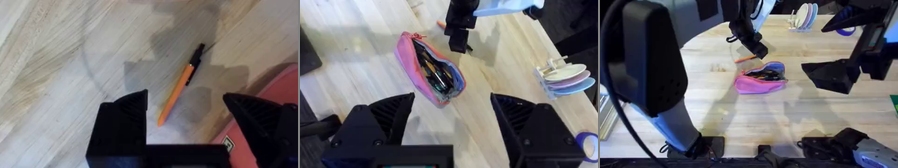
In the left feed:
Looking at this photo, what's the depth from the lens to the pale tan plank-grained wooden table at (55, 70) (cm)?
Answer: It's roughly 27.2 centimeters from the lens.
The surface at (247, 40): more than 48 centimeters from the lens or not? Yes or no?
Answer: No
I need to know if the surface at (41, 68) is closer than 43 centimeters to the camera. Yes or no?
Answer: Yes
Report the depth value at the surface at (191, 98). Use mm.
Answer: 268 millimeters from the camera.
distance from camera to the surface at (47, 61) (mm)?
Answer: 268 millimeters from the camera.
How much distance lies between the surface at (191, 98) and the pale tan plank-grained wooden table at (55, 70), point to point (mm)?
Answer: The distance is about 222 millimeters.
